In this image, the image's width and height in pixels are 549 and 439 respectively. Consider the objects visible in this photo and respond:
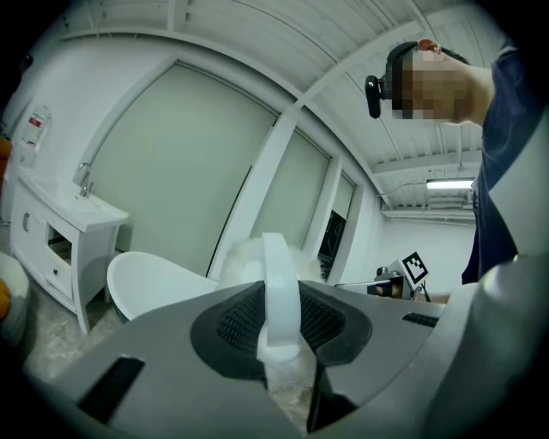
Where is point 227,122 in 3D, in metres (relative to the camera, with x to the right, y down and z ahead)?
(-0.475, -1.010, 1.097)

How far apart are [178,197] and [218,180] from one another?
380 mm

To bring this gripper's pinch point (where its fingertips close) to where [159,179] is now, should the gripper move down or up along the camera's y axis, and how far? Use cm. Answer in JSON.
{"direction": "up", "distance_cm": 40.2}

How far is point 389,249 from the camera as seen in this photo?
2378 millimetres

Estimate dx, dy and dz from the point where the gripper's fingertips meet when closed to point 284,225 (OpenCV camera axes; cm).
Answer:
(10.7, -0.4, 136.3)

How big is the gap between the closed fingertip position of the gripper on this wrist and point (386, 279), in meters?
0.239

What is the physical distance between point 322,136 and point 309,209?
996mm

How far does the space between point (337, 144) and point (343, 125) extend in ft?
0.917

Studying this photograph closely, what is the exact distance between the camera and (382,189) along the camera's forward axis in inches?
81.21

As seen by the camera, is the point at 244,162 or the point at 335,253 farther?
the point at 335,253

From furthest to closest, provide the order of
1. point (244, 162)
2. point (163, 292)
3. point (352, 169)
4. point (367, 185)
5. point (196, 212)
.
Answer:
point (367, 185), point (352, 169), point (244, 162), point (196, 212), point (163, 292)

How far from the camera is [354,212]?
203.3 centimetres

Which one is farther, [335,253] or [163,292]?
[335,253]

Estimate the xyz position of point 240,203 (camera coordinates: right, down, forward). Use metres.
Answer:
(-0.289, -0.148, 1.091)

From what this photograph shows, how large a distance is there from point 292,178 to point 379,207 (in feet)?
7.687

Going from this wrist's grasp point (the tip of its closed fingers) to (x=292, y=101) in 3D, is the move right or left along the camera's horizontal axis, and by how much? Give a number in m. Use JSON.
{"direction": "right", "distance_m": 0.218}

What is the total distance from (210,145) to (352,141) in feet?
6.054

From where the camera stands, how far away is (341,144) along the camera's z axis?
165.6 cm

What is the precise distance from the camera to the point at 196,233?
1.046m

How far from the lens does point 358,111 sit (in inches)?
45.31

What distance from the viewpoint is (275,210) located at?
1.416 metres

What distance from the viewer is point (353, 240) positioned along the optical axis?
74.80 inches

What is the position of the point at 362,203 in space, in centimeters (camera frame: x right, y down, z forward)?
(153.4, -30.0, 199.9)

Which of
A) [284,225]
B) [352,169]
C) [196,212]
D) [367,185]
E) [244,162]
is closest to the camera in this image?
[196,212]

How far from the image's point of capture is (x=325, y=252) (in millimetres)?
2059

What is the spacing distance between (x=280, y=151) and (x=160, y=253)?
4.866 feet
